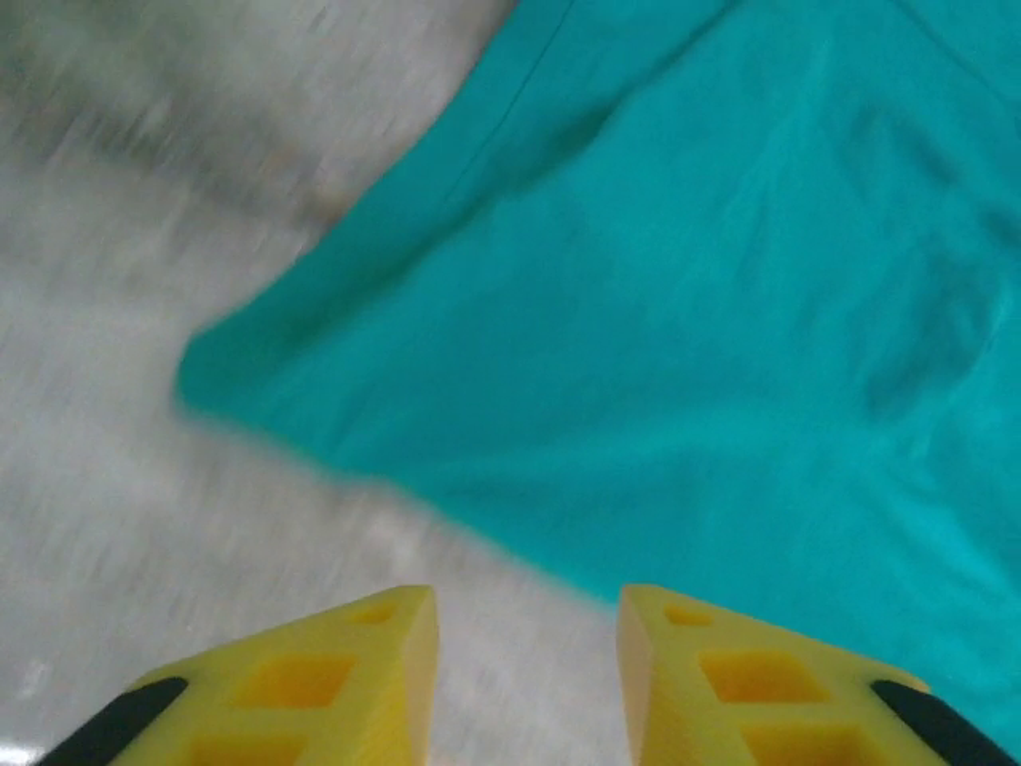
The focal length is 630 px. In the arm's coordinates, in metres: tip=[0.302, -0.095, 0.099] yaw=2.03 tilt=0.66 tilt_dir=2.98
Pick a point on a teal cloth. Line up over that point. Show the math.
Teal cloth: at (672, 318)
Spot straight below the gripper: (398, 533)
Gap right in the picture: about 0.087 m
Gap up in the picture: about 0.064 m
Picture right, in the arm's axes = (cos(yaw), sin(yaw)) = (cos(2.03), sin(2.03)) = (-0.443, 0.896)
Picture up, in the arm's axes = (-sin(yaw), cos(yaw)) = (-0.896, -0.443)
Move = gap right * picture right + gap up * picture up = 0.087 * (-0.443, 0.896) + 0.064 * (-0.896, -0.443) = (-0.096, 0.050) m
New position = tip + move = (0.302, -0.095) + (-0.096, 0.050) = (0.206, -0.045) m
Distance to move = sqrt((-0.096)^2 + 0.050^2) = 0.108 m
Lined up to begin with (within 0.02 m)? 0.108 >= 0.02, so no
